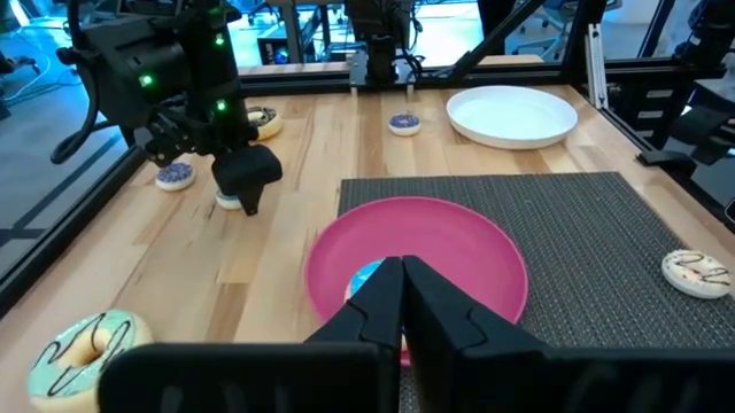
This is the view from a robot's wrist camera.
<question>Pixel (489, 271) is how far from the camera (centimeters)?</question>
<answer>34.7 cm</answer>
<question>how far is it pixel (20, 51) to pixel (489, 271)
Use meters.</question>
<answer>5.346 m</answer>
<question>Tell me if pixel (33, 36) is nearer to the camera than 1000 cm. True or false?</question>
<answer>true</answer>
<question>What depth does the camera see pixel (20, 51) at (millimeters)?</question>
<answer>3800 mm</answer>
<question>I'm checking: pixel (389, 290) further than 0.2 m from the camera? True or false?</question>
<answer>false</answer>
